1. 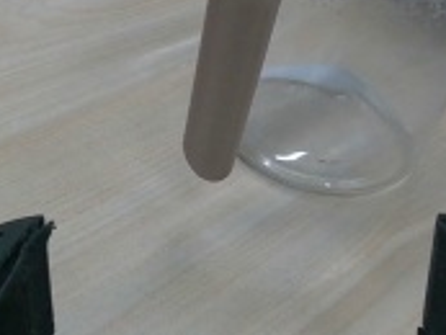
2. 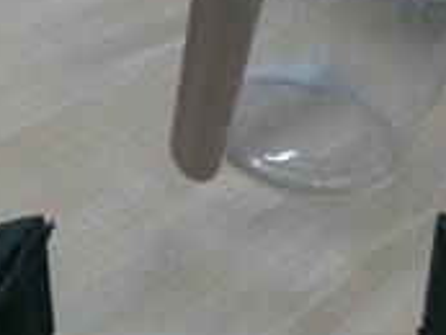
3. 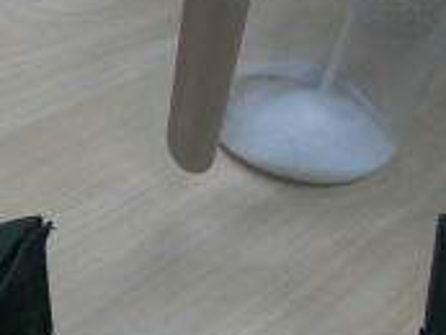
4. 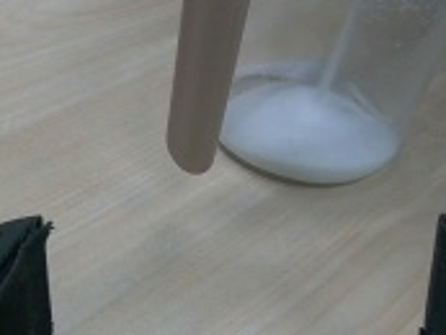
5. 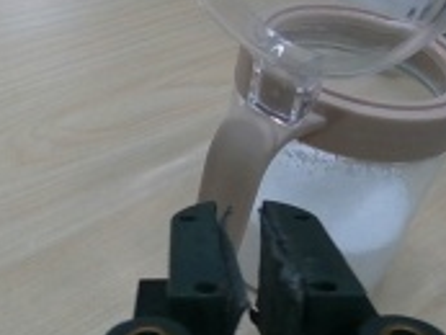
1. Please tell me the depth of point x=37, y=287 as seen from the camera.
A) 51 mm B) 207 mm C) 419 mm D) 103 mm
B) 207 mm
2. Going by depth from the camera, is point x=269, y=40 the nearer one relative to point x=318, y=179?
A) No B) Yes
B) Yes
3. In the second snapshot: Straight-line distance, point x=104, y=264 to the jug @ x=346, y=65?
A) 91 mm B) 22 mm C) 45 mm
A) 91 mm
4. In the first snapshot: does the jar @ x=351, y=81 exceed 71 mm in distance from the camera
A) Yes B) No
A) Yes
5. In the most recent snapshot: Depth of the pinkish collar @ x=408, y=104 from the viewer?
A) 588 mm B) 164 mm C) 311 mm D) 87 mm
B) 164 mm
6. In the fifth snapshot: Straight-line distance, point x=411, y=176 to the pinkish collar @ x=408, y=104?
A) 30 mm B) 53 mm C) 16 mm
A) 30 mm
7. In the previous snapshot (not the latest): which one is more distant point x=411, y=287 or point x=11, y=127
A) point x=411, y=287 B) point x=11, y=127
B) point x=11, y=127
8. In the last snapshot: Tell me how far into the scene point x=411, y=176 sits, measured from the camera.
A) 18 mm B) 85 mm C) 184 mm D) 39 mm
C) 184 mm
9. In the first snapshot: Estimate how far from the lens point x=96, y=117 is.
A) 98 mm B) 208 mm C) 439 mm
B) 208 mm
